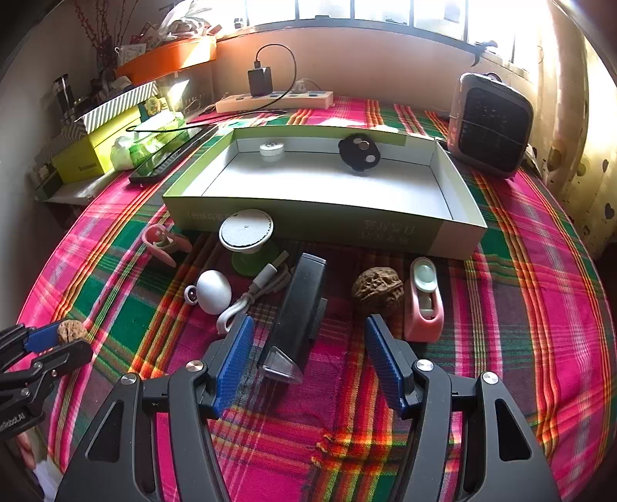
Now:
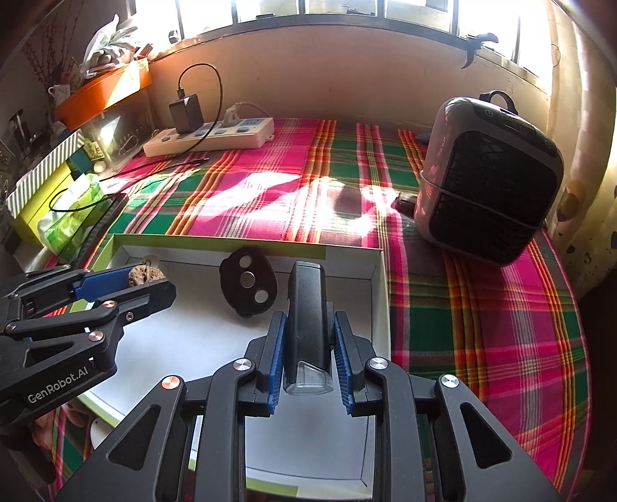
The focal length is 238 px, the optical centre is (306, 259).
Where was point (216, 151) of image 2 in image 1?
[290, 109]
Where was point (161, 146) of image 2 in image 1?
[235, 104]
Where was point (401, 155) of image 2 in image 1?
[429, 123]
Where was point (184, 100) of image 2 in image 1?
[262, 69]
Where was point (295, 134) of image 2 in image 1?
[350, 105]
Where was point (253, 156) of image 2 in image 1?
[324, 112]
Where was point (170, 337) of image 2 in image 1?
[298, 183]
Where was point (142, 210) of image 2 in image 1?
hidden
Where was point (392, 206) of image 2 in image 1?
hidden
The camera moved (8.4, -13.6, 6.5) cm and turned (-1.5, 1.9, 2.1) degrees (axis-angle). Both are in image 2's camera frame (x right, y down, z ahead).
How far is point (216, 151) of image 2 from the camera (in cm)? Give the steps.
Match in image 1: (290, 109)
Lens distortion: too large to triangulate
Depth ≈ 32.3 cm
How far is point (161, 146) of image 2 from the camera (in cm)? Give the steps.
Match in image 1: (235, 104)
Lens distortion: too large to triangulate
Depth ≈ 33.8 cm
